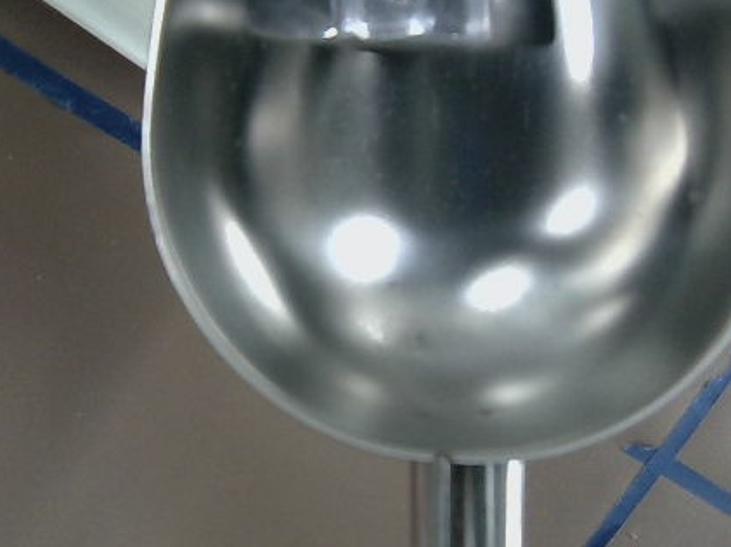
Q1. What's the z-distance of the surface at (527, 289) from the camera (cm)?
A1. 14.4 cm

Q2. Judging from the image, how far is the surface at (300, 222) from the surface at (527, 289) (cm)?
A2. 4.3 cm

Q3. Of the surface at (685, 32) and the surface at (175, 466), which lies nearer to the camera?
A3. the surface at (685, 32)

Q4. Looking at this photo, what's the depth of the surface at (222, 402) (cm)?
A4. 32.5 cm

